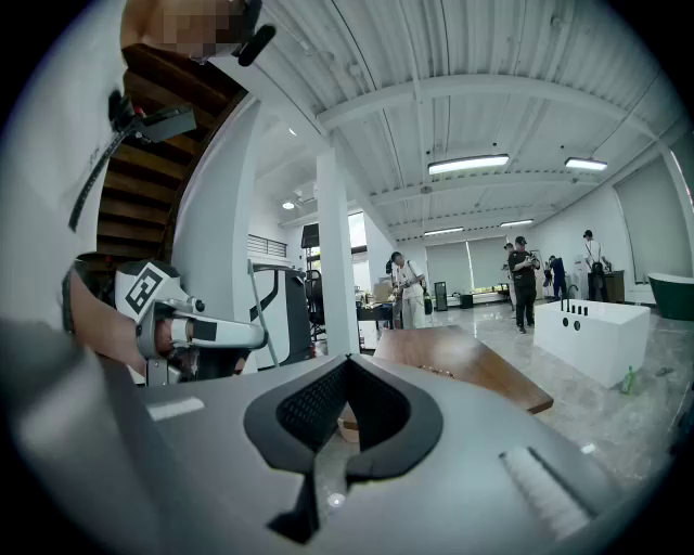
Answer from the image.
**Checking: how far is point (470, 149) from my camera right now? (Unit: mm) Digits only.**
1711

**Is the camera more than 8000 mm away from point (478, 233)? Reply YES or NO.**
NO.

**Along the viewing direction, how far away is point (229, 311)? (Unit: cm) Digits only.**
74.4

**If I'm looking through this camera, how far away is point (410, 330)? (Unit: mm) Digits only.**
1209

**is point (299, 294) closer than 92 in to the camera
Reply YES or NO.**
YES.

